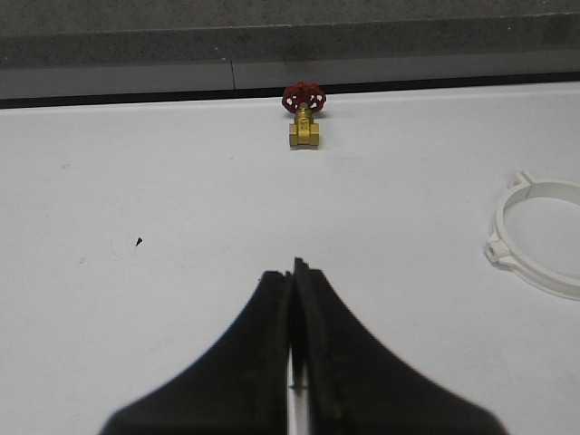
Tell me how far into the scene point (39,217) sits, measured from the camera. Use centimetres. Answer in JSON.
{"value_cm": 44.6}
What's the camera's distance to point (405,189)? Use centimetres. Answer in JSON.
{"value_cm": 45.6}
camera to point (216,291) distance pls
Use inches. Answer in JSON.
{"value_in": 15.0}
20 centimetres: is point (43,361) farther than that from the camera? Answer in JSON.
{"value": true}
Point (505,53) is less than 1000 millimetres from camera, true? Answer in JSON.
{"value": true}
